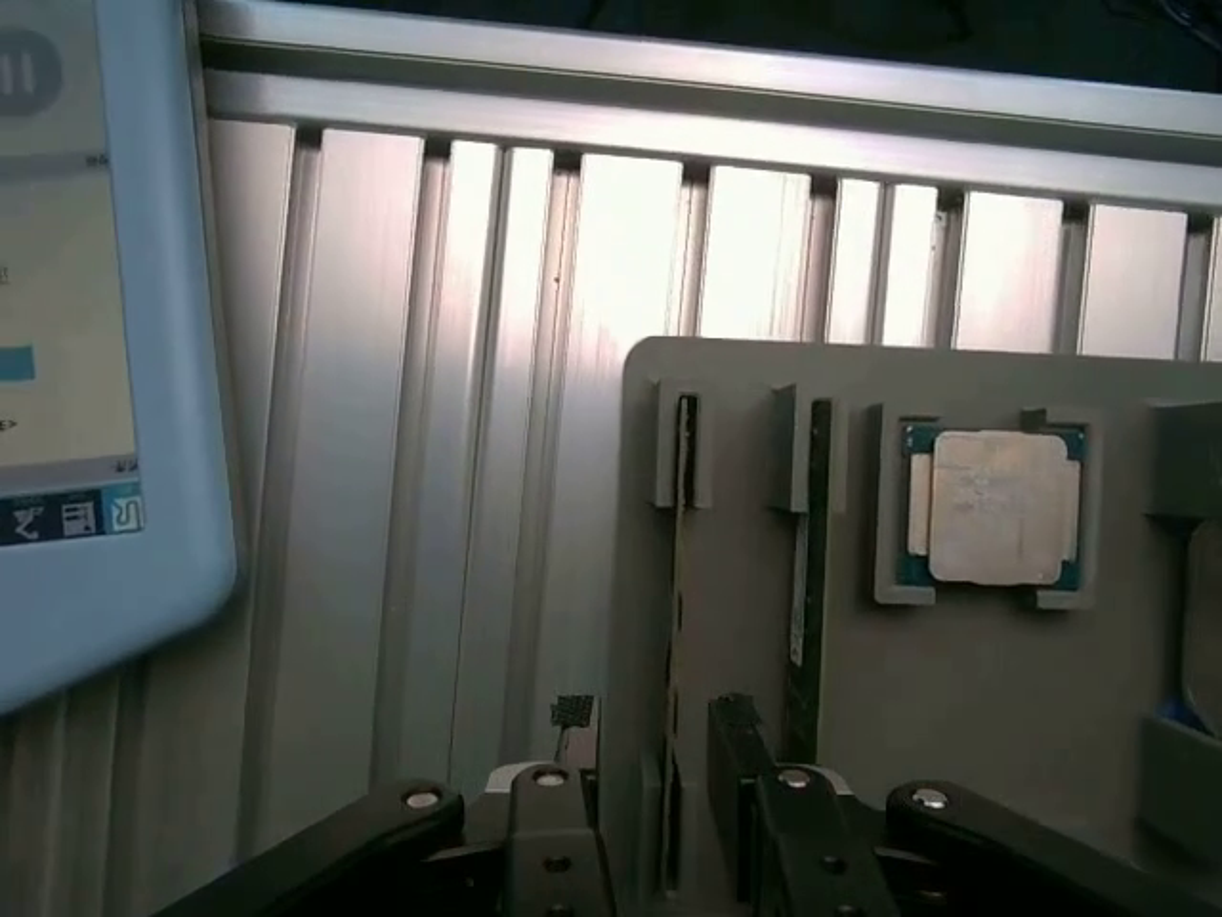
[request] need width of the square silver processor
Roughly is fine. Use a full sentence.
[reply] The estimated width of the square silver processor is 4 centimeters.
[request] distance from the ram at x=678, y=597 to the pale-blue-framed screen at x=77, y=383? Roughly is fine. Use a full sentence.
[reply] Taking depth into account, the ram and the pale-blue-framed screen are 17 centimeters apart.
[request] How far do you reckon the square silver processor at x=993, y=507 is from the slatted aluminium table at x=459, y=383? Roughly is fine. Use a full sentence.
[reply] The actual distance between the square silver processor and the slatted aluminium table is close to 16 centimeters.
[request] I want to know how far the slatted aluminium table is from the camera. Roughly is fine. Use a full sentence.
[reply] The slatted aluminium table lies at roughly 23 centimeters from the camera.
